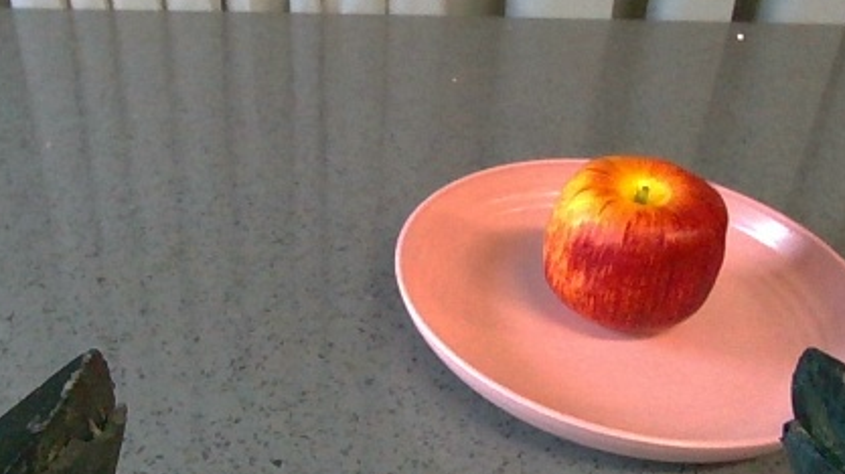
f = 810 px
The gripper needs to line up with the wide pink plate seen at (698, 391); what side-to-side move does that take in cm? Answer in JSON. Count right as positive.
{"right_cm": 12}

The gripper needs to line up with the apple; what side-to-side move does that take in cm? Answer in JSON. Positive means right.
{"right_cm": 9}

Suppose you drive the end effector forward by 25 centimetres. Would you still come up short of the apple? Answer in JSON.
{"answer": false}

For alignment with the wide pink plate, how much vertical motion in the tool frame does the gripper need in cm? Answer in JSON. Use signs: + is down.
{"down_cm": 15}

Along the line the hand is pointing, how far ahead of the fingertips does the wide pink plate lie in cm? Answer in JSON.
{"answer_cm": 15}

